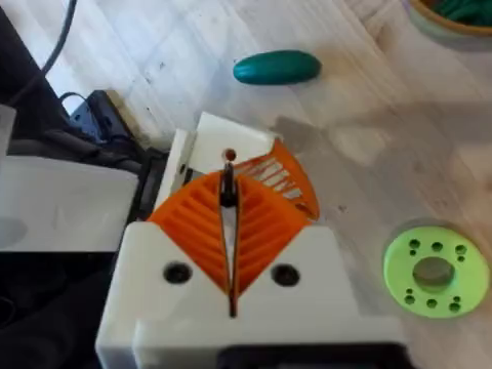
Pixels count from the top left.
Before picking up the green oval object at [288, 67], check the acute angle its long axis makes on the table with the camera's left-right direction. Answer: around 2 deg
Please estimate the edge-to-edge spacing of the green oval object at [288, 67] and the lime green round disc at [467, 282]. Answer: around 176 mm
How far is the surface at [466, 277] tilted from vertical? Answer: around 87 deg
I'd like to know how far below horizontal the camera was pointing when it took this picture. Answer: around 69 deg
